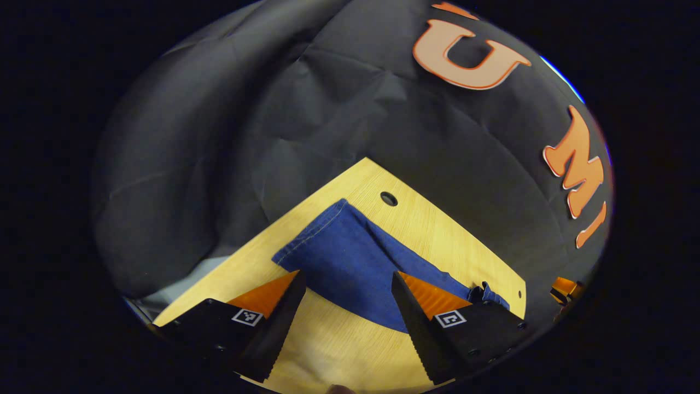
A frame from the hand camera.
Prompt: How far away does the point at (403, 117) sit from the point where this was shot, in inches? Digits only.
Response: 17.2

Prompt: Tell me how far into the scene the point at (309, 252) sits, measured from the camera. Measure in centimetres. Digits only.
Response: 26.1

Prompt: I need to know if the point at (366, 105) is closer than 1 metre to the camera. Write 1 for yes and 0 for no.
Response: 1

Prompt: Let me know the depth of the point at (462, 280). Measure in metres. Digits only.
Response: 0.355

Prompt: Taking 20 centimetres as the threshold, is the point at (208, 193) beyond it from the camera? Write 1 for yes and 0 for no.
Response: 1

